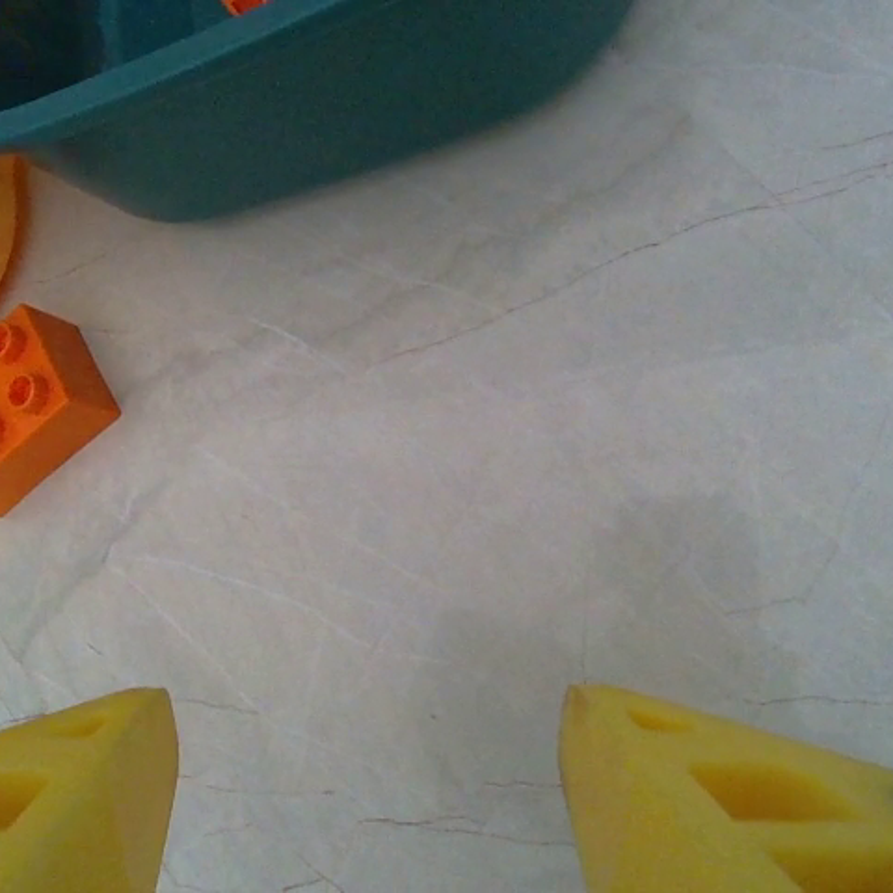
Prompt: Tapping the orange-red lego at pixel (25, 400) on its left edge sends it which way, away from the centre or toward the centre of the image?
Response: Toward the centre

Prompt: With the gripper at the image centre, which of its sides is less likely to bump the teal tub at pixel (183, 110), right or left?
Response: Right

